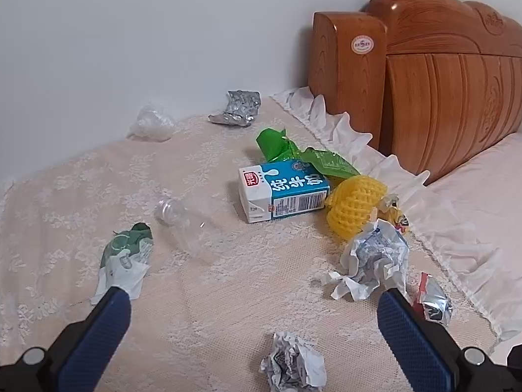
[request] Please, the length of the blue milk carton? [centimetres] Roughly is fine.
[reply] Approximately 11 cm.
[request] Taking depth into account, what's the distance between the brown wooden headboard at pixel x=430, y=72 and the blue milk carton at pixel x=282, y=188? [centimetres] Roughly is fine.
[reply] 54 cm
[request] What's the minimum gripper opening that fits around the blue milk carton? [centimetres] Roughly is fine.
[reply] Close to 7 cm.
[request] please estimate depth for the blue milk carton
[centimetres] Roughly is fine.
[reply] The depth is 37 cm.
